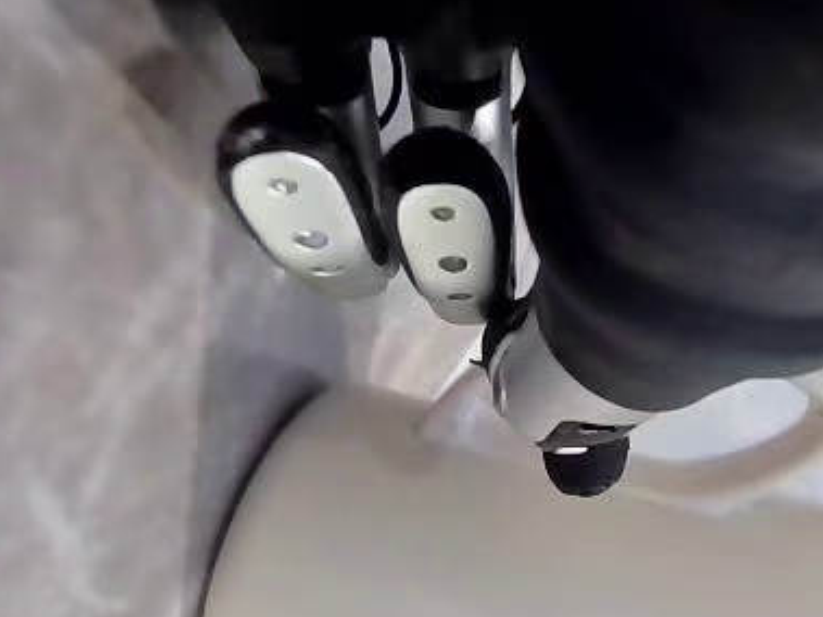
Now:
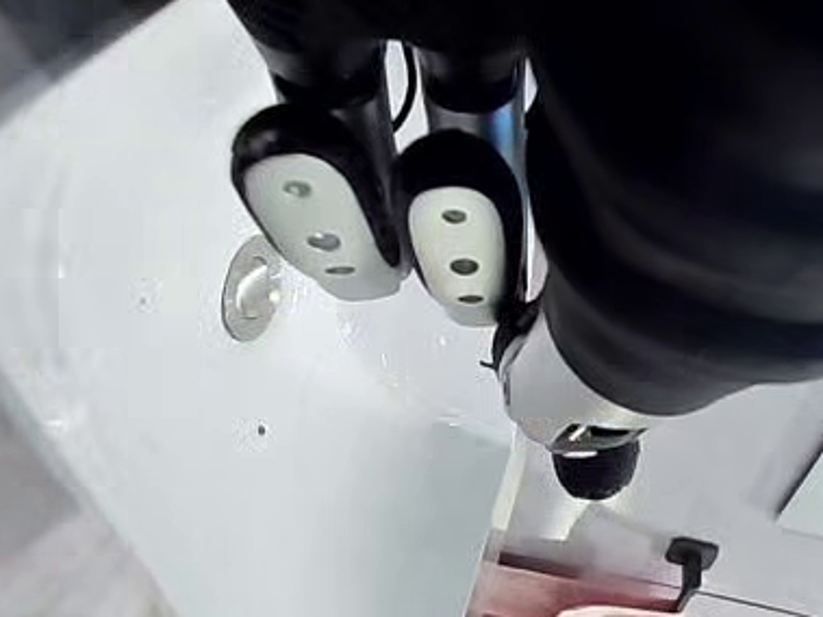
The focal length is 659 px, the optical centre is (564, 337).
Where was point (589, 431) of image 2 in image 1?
on the gripper
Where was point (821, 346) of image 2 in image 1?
on the gripper
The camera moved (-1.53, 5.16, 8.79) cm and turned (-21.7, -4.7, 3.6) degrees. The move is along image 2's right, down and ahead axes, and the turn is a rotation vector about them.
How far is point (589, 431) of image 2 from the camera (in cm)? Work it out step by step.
In image 1: it moves with the camera, so can't triangulate
Estimated depth: about 11.9 cm
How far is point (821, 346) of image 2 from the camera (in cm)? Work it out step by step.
In image 1: it moves with the camera, so can't triangulate
Estimated depth: about 6.8 cm
